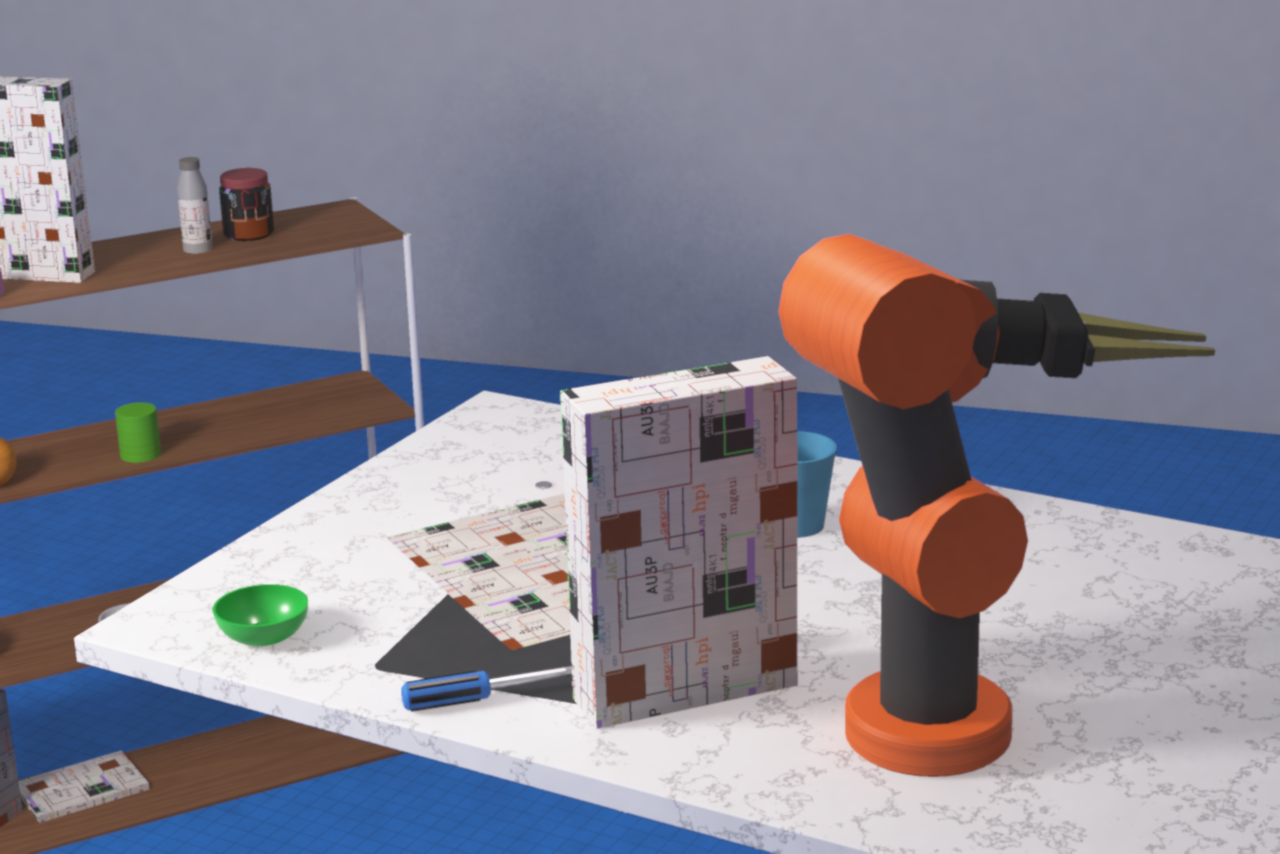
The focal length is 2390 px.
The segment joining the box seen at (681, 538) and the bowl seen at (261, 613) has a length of 1.6 ft.
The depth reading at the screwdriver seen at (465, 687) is 7.0 ft.
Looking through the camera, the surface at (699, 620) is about 6.9 ft away.
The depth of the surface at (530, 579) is 7.8 ft.
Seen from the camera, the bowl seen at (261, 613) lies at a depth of 7.6 ft.
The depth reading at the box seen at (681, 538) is 6.7 ft.
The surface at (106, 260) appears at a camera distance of 11.6 ft.
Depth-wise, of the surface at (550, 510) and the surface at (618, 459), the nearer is the surface at (618, 459).
